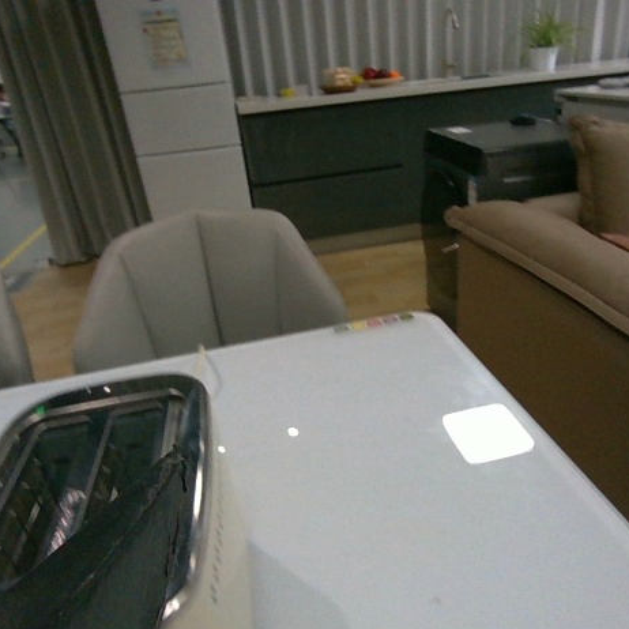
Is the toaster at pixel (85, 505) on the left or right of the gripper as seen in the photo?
left
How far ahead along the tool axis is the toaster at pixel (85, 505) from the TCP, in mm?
149mm
